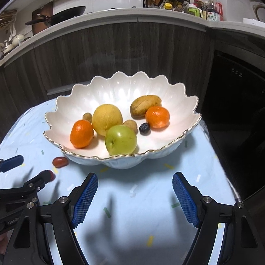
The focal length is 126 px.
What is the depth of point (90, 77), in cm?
59.6
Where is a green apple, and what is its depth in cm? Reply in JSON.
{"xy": [120, 139], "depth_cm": 16.8}
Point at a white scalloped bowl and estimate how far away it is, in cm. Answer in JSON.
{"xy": [100, 97], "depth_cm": 30.8}
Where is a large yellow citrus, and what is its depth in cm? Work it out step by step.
Position in the image: (107, 119)
Edges: (93, 127), (119, 109)
Span in pixels = sqrt((119 - 93)^2 + (127 - 109)^2) = 32 px
Physical span ≈ 5.2 cm
Distance from the camera = focal length * physical span / span in pixels = 126 * 5.2 / 32 = 20.5 cm
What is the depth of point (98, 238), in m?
0.117
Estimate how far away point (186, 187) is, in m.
0.088
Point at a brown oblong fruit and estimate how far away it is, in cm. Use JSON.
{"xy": [145, 105], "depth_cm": 24.6}
